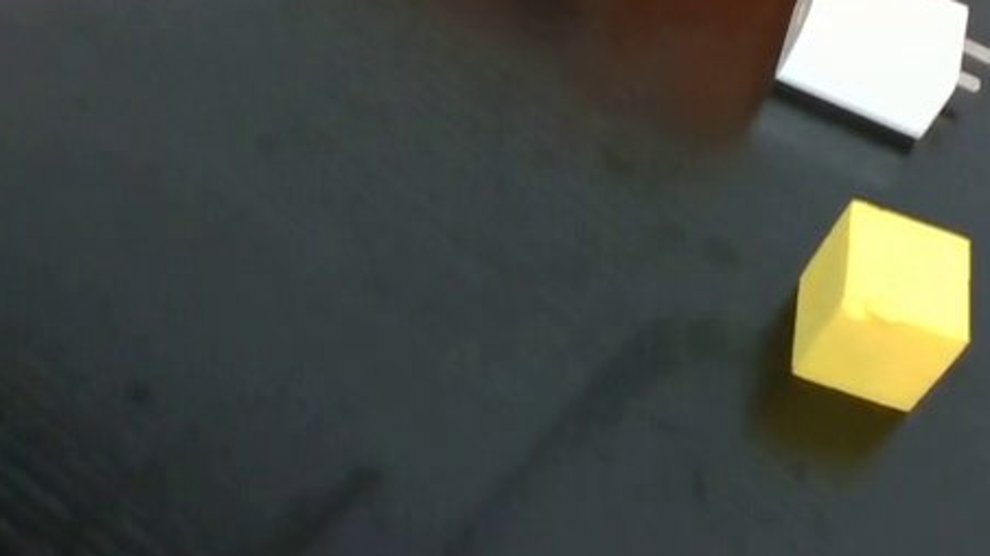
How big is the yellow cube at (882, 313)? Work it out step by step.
True size ~ 5.1 cm
Endpoints: (855, 398), (914, 219)
Size in the image = sqrt((914 - 855)**2 + (398 - 219)**2) = 188 px
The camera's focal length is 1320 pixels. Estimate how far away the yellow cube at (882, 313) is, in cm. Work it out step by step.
Depth = focal length * true size / size in the image = 1320 * 5.1 / 188 = 35.8 cm
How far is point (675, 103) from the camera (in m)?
0.411
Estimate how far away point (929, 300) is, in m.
0.344
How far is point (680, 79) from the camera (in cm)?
41.9
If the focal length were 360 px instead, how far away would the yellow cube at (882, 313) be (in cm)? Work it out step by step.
Depth = focal length * true size / size in the image = 360 * 5.1 / 188 = 9.8 cm
